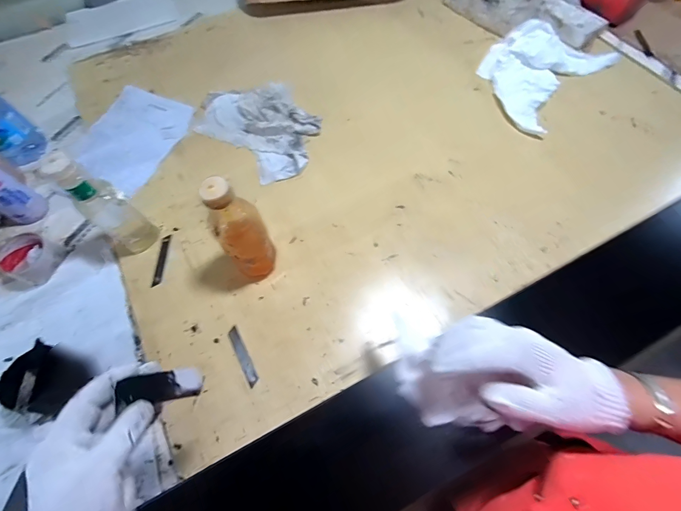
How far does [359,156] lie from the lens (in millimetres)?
693

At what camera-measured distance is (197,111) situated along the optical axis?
75.5cm

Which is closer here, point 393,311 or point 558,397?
point 558,397

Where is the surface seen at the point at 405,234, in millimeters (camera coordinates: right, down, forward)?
(116, -38, 604)

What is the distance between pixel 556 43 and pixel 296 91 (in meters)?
0.595

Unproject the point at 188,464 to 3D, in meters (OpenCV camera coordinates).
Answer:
(-0.206, 0.283, 0.457)

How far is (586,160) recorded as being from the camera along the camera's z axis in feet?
2.469

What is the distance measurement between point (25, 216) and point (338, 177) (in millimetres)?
605

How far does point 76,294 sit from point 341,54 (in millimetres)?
779

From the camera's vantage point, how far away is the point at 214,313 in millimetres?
550

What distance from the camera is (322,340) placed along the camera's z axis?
52.1cm

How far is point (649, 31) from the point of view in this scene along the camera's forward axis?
0.811 metres

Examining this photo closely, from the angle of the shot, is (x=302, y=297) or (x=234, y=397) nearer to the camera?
(x=234, y=397)

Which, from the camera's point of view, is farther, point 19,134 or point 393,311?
point 19,134

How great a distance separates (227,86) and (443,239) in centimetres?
62.8

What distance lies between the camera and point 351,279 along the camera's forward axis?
57.0 cm

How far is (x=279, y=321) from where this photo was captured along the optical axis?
53.8cm

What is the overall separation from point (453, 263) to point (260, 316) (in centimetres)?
33.4

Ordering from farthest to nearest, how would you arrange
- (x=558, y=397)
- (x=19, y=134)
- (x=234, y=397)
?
1. (x=19, y=134)
2. (x=234, y=397)
3. (x=558, y=397)

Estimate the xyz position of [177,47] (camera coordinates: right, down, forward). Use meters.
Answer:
(-0.404, -0.515, 0.835)

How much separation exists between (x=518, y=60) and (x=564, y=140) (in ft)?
0.669

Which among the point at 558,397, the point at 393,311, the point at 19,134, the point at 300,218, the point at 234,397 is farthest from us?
the point at 19,134

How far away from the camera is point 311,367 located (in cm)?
50.4
